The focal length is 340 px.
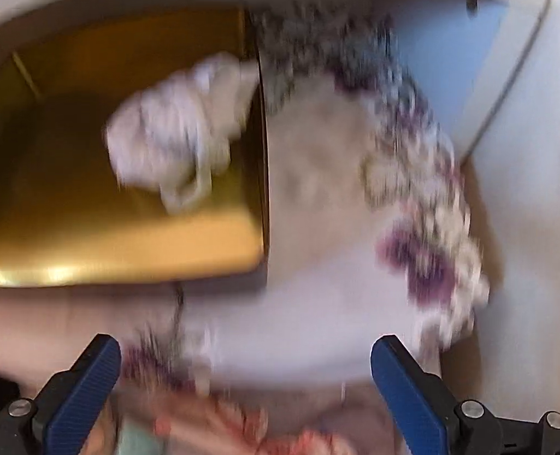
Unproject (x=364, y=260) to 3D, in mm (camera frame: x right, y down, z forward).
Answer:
(57, 22, 221)

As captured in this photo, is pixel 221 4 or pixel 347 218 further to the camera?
pixel 221 4

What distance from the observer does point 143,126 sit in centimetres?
19.1

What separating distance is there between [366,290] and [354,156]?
106 millimetres

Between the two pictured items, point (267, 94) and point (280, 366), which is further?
point (267, 94)

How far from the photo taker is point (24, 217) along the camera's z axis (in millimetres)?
224

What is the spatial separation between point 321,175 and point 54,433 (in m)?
0.229

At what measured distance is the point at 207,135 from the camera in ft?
0.625

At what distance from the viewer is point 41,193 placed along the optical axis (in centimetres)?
23.7

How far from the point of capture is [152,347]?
7.29 inches

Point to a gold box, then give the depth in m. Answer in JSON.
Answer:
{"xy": [73, 211], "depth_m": 0.228}

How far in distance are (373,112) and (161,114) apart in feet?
0.592

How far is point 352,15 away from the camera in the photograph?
34.9 centimetres

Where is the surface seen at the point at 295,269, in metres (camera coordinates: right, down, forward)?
(0.010, 0.027, 0.218)

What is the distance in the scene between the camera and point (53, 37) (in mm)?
265

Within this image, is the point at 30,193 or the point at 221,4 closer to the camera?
the point at 30,193

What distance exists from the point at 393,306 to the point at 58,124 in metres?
0.344

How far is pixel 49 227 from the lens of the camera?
22.0cm
